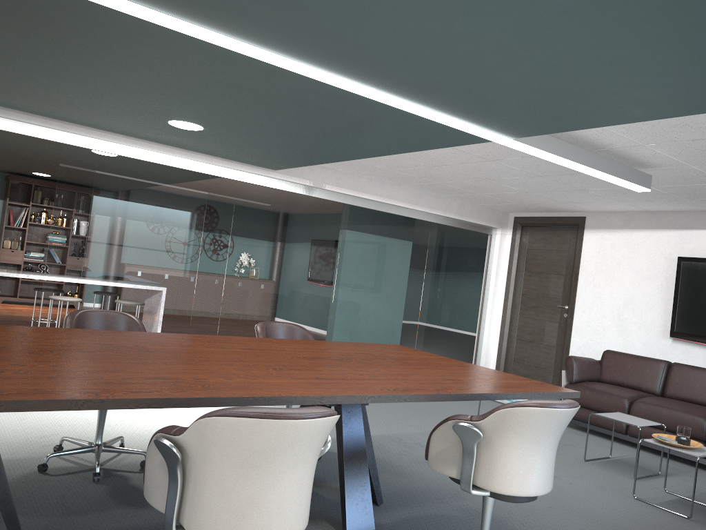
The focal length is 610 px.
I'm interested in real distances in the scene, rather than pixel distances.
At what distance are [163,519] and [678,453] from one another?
3992 mm

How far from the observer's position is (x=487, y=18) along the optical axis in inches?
80.8

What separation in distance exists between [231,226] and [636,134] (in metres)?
3.58

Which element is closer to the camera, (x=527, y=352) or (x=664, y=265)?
(x=664, y=265)

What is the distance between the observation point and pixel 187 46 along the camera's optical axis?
2712mm

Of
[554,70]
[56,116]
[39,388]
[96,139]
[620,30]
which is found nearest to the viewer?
[39,388]

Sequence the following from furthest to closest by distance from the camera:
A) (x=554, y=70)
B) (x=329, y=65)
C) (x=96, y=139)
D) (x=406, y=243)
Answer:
1. (x=406, y=243)
2. (x=96, y=139)
3. (x=329, y=65)
4. (x=554, y=70)

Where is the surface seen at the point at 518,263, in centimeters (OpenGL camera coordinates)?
(213, 2, -784)

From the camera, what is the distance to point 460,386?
2.62m

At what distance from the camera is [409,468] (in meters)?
3.73

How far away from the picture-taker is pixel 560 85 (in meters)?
2.60

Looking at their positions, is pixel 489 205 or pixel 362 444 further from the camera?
pixel 489 205

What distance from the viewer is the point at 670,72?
90.8 inches

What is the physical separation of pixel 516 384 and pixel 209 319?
354 centimetres

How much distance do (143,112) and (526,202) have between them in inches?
173

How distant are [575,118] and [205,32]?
1.80 m

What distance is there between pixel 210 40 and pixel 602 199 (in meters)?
4.73

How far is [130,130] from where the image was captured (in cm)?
484

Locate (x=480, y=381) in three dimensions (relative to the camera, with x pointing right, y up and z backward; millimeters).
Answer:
(593, -542, -2835)

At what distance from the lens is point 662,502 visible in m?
3.71

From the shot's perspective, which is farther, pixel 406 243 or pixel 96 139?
pixel 406 243

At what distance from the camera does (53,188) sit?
384 inches

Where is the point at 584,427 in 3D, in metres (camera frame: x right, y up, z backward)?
(2.14, -1.50, -5.67)
